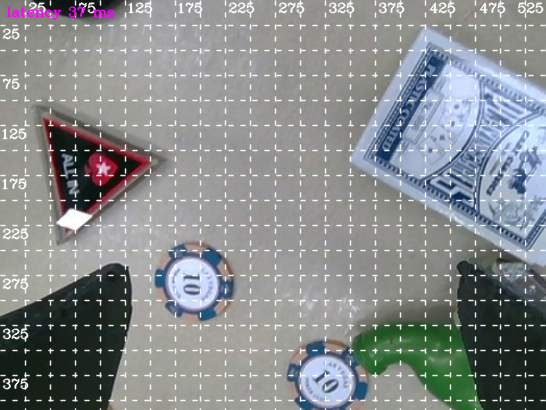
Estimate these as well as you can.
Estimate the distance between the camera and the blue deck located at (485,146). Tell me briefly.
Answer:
About 22.0 cm from the camera.
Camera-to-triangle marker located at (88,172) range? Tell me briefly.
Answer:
Approximately 27.1 cm.
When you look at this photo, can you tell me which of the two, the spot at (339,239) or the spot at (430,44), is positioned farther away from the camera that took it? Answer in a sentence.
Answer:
It's the spot at (339,239).
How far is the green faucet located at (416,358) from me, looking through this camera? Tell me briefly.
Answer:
Roughly 24.0 cm.
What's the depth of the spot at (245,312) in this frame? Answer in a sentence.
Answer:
Its depth is about 27.4 cm.
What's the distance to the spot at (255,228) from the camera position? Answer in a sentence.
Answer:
It's about 26.5 cm away.
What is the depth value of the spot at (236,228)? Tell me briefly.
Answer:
About 26.7 cm.
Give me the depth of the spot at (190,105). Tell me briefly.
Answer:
Approximately 26.1 cm.
